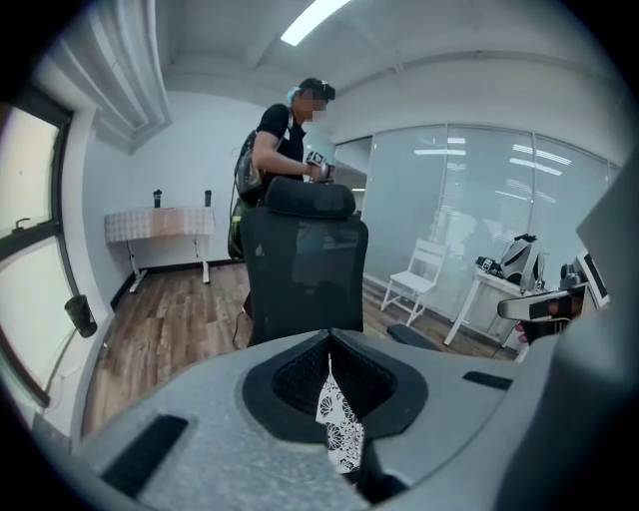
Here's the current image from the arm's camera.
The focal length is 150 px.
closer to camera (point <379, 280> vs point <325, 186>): point <325, 186>
